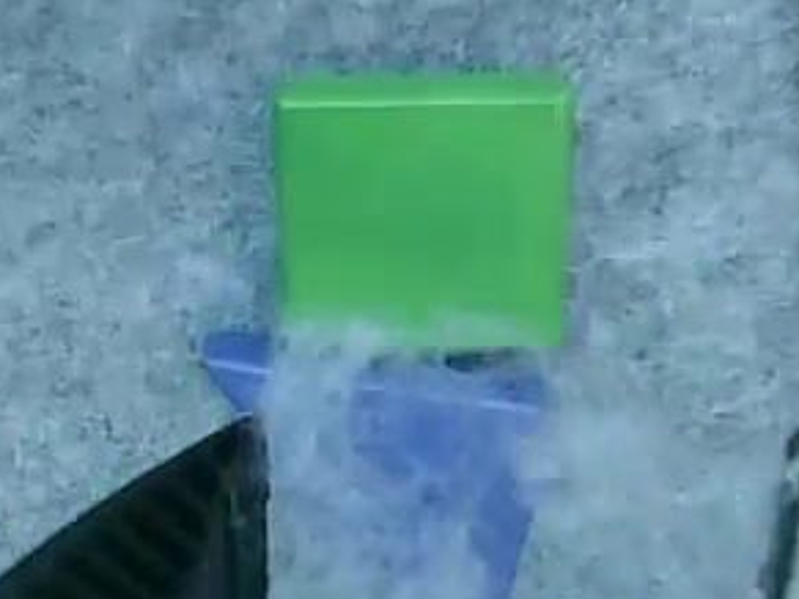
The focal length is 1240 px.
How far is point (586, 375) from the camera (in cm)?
16.5
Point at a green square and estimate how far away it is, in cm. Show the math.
Position in the image: (424, 182)
Edge pixels: (281, 212), (569, 212)
Size in the image = 569 - 281 = 288 px
Physical size ~ 3.4 cm
Depth = focal length * physical size / size in the image = 1240 * 3.4 / 288 = 14.6 cm
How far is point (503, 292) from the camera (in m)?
0.149
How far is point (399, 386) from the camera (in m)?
0.156
